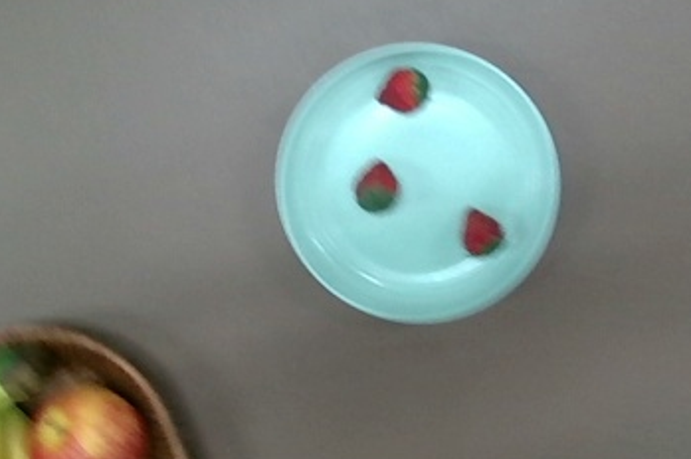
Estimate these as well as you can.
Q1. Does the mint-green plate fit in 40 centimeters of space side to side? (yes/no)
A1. yes

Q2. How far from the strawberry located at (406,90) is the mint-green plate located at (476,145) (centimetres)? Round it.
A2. 6

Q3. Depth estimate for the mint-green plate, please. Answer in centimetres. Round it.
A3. 56

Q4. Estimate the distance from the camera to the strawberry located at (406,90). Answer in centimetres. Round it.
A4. 55

